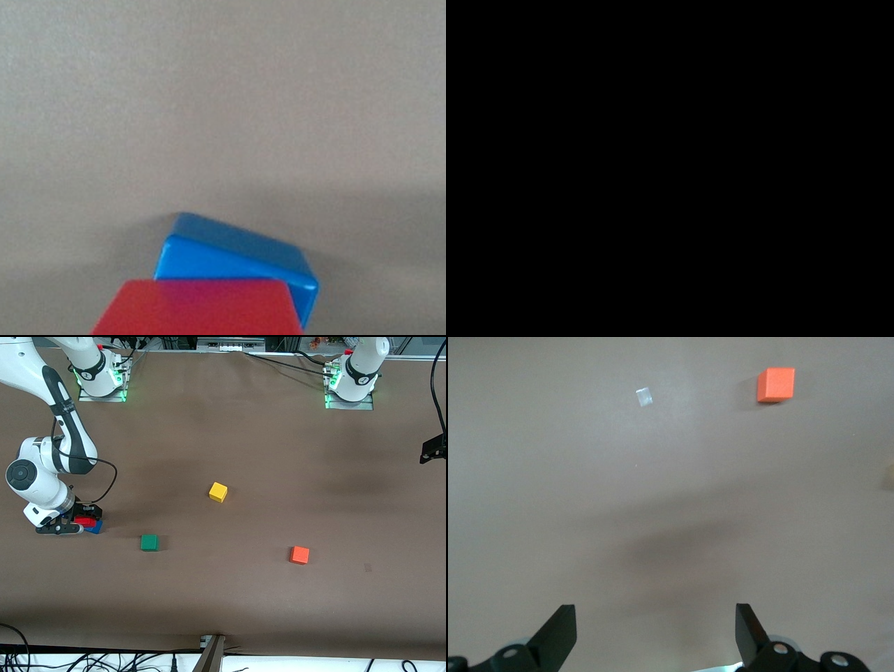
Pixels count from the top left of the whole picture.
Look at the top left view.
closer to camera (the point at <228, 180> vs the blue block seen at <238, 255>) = blue block seen at <238, 255>
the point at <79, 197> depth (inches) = 8
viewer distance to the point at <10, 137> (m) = 0.21
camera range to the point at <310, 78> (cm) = 20
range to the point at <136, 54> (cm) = 21
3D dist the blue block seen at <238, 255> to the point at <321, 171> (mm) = 57
